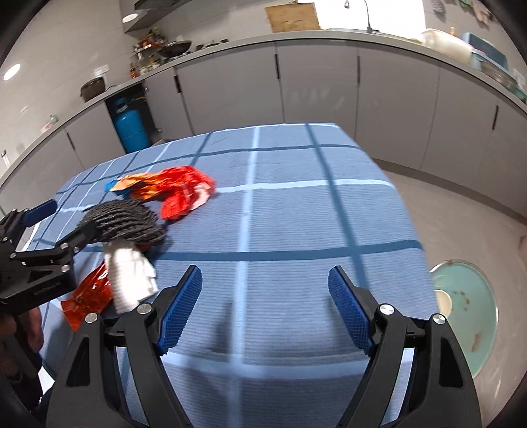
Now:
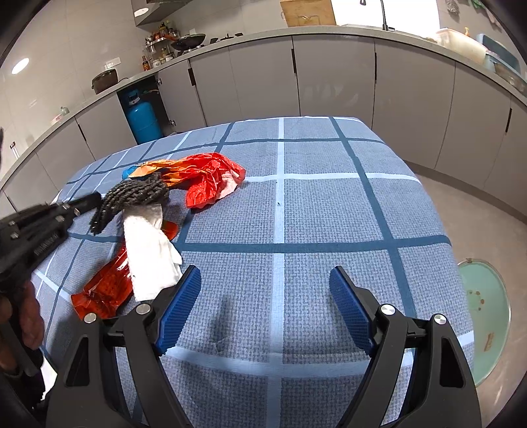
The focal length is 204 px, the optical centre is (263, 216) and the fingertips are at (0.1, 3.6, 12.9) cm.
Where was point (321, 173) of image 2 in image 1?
[290, 181]
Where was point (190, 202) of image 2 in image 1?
[165, 214]
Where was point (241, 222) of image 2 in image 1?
[210, 232]
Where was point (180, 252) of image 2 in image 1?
[154, 262]
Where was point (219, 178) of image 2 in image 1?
[192, 190]
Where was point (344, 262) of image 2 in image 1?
[305, 270]
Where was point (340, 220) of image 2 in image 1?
[304, 228]
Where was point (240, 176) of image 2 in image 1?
[212, 187]
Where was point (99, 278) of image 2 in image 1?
[85, 286]
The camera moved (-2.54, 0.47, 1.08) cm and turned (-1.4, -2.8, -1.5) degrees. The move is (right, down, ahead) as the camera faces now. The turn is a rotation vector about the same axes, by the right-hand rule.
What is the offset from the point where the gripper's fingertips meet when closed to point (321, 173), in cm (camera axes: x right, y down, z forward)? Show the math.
Match in image 1: (290, 181)
Lens distortion: too large to triangulate
Depth ≈ 24.6 cm
Right of the camera ≈ 7.3 cm
Down from the camera ≈ -5.5 cm
From the fingertips = (right, down, depth) - fingertips = (7.3, -5.5, 24.6) - (0.1, 3.6, 12.9) = (7.2, -9.1, 11.7) cm
Between the fingers? no
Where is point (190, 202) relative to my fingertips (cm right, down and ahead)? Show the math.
Match in image 1: (165, 214)
Lens distortion: too large to triangulate
Depth ≈ 22.5 cm
Right of the camera ≈ -8.5 cm
Down from the camera ≈ -1.6 cm
From the fingertips = (right, down, depth) - fingertips = (-8.5, -1.6, 22.5) - (0.1, 3.6, 12.9) = (-8.6, -5.2, 9.6) cm
Between the fingers? no
